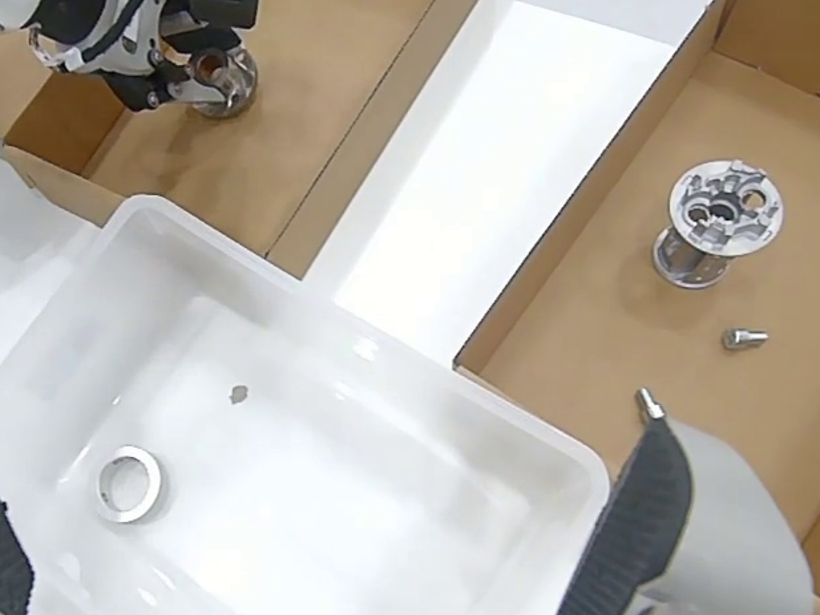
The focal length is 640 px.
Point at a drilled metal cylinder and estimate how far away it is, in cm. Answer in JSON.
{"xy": [713, 218], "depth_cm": 34.2}
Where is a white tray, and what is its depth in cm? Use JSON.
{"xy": [356, 326], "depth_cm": 33.2}
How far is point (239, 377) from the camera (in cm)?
42.4
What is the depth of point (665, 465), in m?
0.093
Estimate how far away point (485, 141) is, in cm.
43.5
